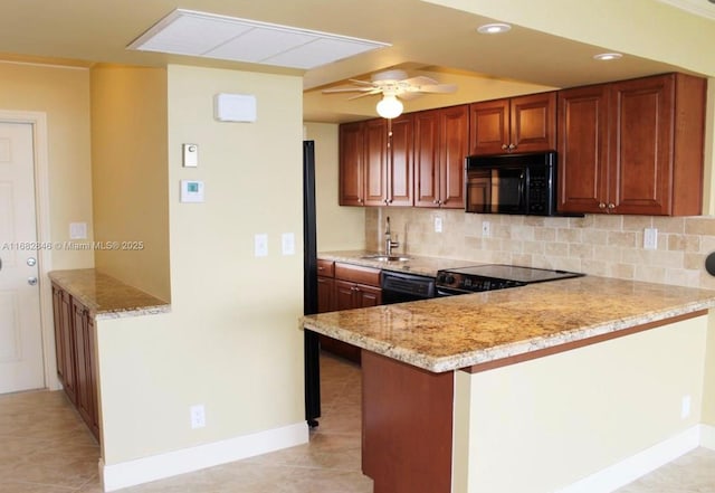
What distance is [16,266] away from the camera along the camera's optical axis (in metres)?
4.68

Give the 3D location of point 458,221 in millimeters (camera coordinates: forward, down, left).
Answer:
(5328, -213, -877)

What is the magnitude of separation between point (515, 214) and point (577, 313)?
153cm

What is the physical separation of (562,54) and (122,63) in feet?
7.31

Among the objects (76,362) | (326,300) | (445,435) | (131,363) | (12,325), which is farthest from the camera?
(326,300)

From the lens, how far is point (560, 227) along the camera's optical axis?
175 inches

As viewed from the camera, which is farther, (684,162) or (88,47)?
(684,162)

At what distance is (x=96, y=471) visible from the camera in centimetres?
338

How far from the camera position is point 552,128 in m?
4.07

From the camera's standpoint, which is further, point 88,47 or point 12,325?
point 12,325

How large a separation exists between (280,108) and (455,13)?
1.46m

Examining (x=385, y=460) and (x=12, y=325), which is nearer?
(x=385, y=460)

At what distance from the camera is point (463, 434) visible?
240 cm

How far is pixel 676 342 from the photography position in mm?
3447

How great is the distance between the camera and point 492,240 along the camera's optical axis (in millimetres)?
5020

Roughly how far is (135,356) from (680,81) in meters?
3.35

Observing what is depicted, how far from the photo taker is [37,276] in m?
4.73

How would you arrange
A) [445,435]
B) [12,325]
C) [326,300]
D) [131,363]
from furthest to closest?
1. [326,300]
2. [12,325]
3. [131,363]
4. [445,435]

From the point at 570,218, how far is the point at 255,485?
9.07ft

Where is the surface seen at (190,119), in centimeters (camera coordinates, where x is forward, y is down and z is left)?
(327, -68, 89)

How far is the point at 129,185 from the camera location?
3.90 meters

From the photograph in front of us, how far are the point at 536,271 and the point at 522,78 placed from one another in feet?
4.93

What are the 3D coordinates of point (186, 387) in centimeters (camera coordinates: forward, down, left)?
(337, 77, 94)
